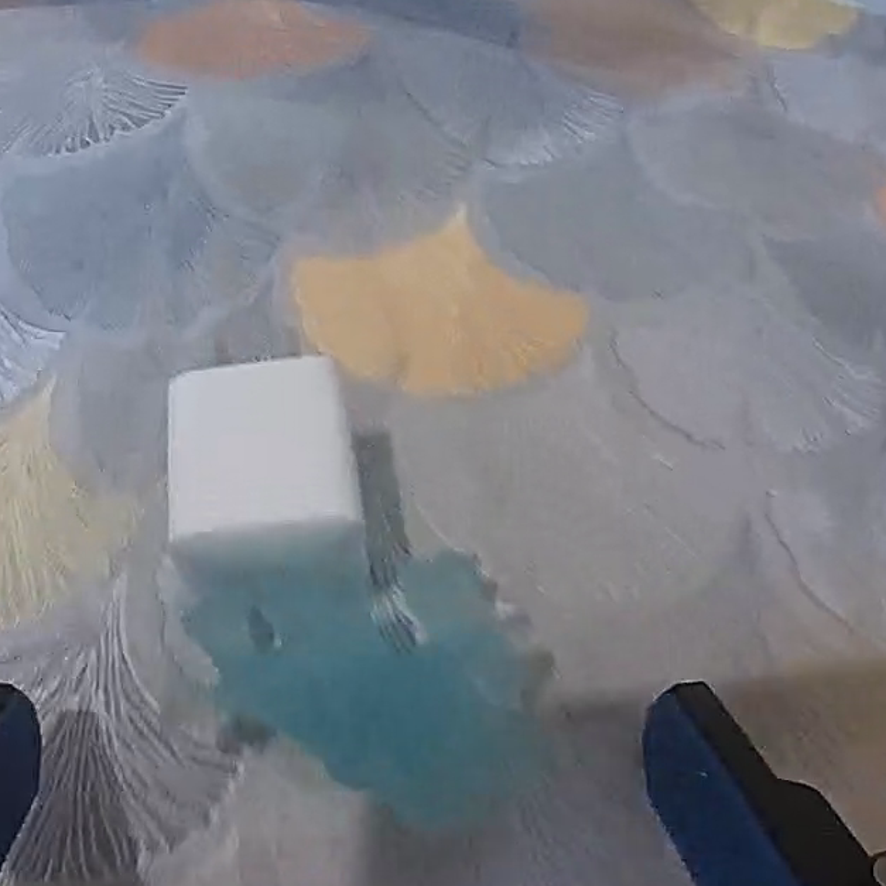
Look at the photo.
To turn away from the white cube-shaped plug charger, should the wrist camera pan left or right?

Right

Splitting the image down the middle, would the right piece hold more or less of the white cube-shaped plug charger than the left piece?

Less

